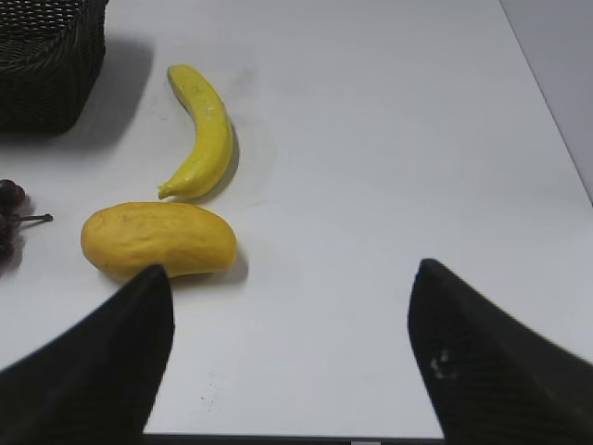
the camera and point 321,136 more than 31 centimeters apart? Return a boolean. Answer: true
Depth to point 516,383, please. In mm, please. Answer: 71 millimeters
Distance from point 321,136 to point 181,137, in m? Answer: 0.139 meters
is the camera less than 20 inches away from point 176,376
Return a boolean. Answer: true
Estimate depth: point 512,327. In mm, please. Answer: 87 millimeters
